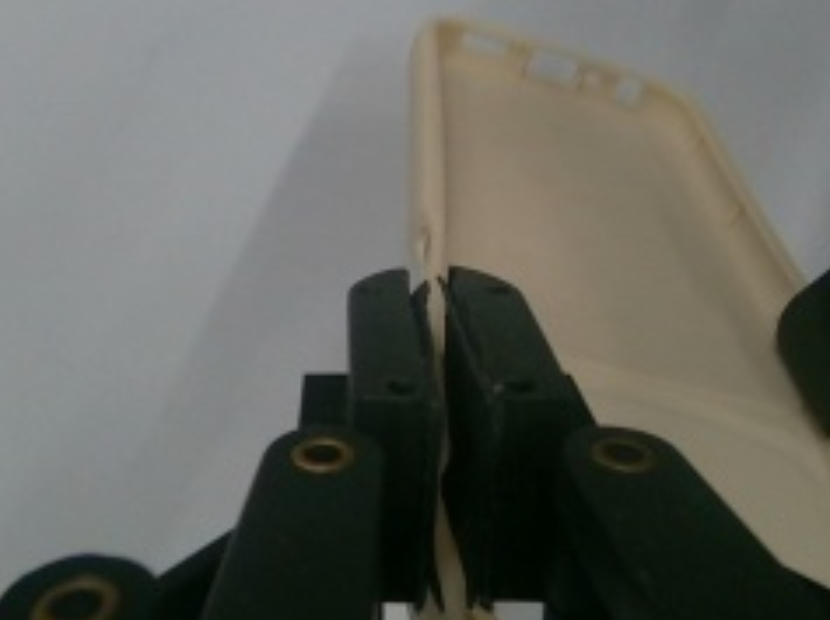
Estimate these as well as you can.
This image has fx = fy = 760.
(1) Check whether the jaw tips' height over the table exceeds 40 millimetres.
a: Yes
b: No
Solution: a
